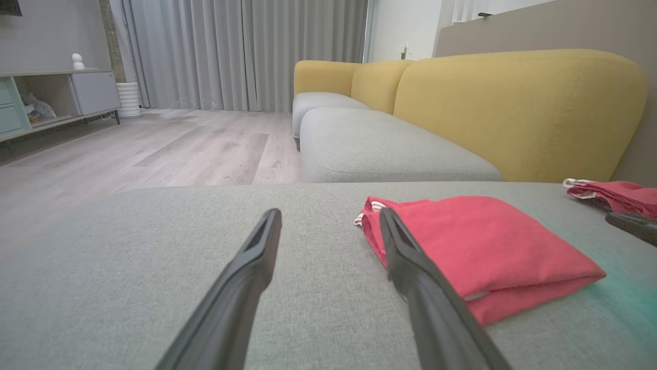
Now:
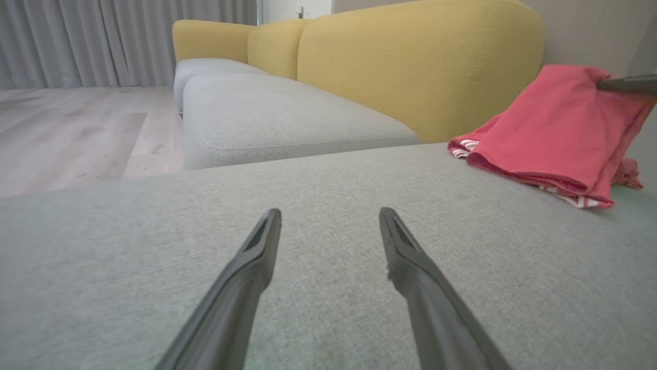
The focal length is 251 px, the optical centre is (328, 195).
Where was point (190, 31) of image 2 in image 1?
[308, 69]
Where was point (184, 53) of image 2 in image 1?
[301, 87]
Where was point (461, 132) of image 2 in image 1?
[546, 174]
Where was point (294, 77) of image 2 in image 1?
[391, 111]
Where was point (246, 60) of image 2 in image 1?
[350, 94]
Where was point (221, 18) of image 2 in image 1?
[333, 57]
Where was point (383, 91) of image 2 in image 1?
[472, 130]
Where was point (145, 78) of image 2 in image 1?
[268, 105]
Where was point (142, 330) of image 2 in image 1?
[325, 242]
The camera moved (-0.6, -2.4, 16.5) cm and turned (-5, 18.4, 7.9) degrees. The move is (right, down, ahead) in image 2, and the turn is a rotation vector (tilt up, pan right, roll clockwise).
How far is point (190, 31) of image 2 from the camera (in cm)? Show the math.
Same point in image 1: (308, 69)
Lens distortion: small
Corrected for the turn = (308, 69) rotated by (5, -18.4, -7.9) degrees = (196, 37)
Disparity in x = 196 - 190 = 6 px, too small to triangulate
Estimated depth: about 206.2 cm
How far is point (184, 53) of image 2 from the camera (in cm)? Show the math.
Same point in image 1: (301, 87)
Lens distortion: small
Corrected for the turn = (301, 87) rotated by (5, -18.4, -7.9) degrees = (191, 58)
Disparity in x = 191 - 184 = 7 px, too small to triangulate
Estimated depth: about 211.9 cm
